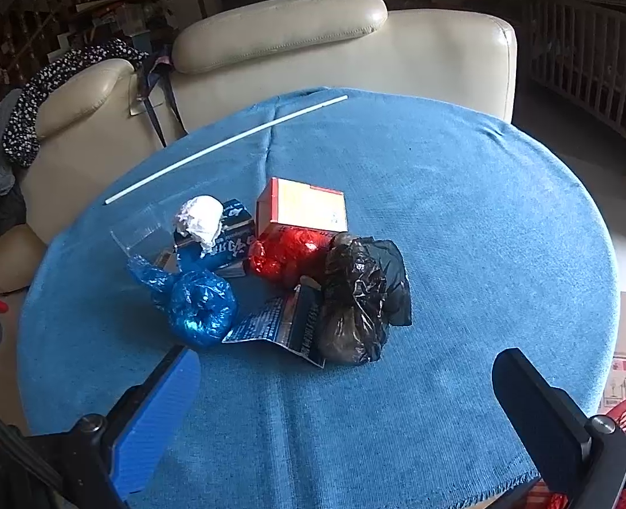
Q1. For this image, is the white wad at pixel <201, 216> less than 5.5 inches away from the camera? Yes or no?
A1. no

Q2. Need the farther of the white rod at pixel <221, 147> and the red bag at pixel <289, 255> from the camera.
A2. the white rod

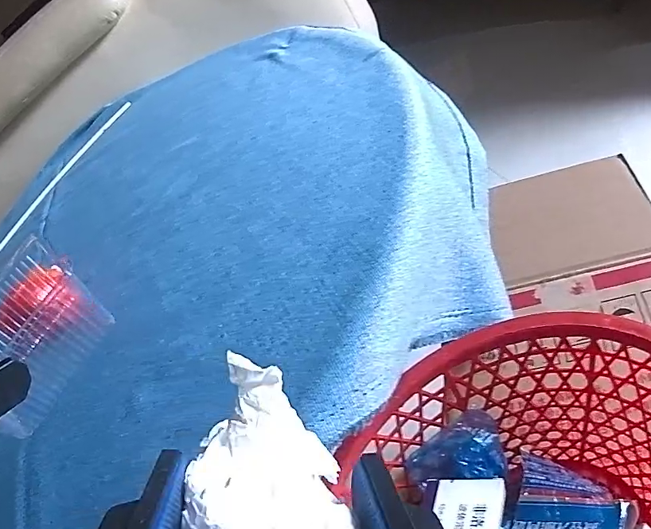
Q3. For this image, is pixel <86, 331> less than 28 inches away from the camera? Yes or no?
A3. yes

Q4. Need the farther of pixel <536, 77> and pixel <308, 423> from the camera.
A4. pixel <536, 77>

